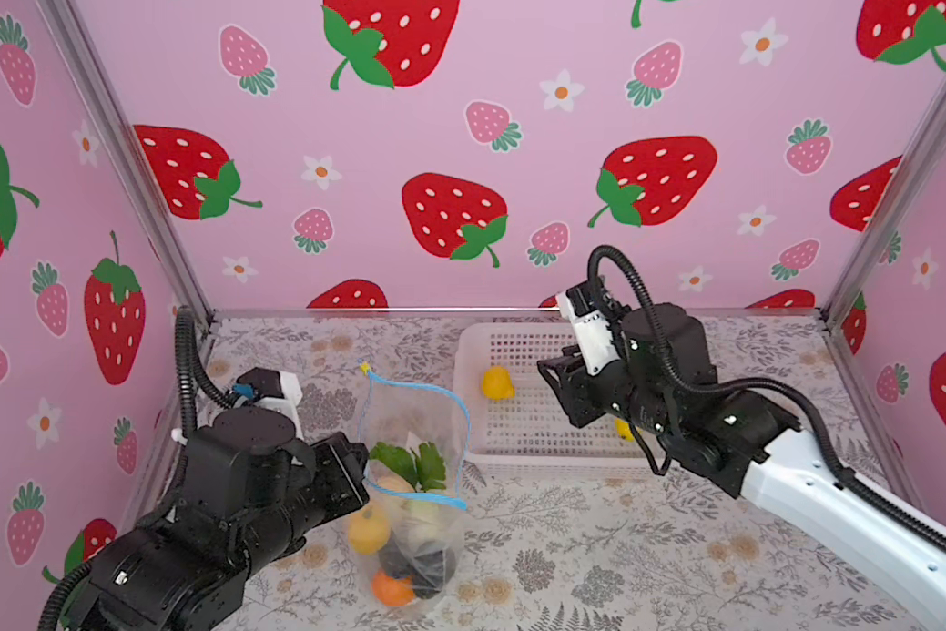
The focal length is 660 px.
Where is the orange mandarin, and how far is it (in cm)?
(393, 592), 85.2 cm
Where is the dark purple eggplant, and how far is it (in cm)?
(428, 568), 80.5 cm
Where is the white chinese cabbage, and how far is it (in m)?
(415, 524), 0.876 m
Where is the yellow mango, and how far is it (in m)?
(367, 534), 0.851 m
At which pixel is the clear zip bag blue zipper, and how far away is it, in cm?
(422, 441), 85.0 cm
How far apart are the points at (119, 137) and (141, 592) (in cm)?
79.4
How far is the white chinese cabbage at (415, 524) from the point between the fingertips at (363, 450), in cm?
24.3
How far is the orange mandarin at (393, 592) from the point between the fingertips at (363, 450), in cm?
27.4
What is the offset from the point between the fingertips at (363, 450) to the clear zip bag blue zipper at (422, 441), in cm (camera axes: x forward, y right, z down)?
18.3, 4.3, 0.8
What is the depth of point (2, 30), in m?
0.769
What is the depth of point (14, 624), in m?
0.712
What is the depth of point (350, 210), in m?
1.113
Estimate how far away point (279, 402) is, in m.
0.583
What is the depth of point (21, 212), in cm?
79.2
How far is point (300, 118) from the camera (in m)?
0.987
